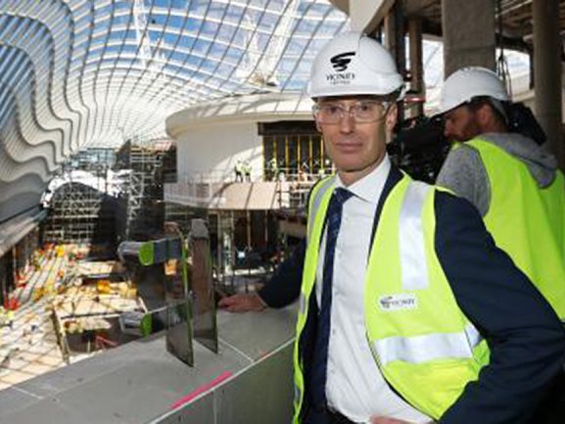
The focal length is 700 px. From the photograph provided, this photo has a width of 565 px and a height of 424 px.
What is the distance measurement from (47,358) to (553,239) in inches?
1048

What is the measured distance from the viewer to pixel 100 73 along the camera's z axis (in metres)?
48.0

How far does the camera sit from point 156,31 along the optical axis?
39.8 metres

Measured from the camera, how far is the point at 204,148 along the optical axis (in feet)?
138

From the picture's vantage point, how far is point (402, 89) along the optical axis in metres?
2.01

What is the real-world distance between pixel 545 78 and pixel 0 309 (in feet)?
97.2

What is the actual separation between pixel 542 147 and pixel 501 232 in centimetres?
75

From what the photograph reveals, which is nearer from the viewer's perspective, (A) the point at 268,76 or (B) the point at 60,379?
(B) the point at 60,379

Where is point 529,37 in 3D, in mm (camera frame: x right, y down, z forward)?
(9747, -6927, 28963)

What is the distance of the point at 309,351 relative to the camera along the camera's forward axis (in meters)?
2.06

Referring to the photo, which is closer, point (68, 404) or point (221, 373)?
point (68, 404)

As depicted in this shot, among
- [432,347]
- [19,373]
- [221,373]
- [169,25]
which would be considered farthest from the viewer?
[169,25]

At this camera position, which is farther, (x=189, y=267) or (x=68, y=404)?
(x=189, y=267)

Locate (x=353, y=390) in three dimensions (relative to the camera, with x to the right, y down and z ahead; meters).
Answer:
(0.19, 0.48, 1.91)

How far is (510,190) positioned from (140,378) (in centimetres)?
146

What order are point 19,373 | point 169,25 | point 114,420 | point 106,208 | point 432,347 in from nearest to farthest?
point 432,347, point 114,420, point 19,373, point 169,25, point 106,208

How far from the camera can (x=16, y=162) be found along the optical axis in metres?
50.6

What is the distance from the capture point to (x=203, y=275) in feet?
8.95

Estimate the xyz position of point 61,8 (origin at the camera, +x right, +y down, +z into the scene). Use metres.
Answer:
(-9.52, -8.78, 29.59)

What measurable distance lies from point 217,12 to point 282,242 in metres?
19.1

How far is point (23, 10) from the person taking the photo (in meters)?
26.4

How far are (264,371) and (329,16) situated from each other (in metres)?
37.0

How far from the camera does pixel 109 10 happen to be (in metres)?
34.3
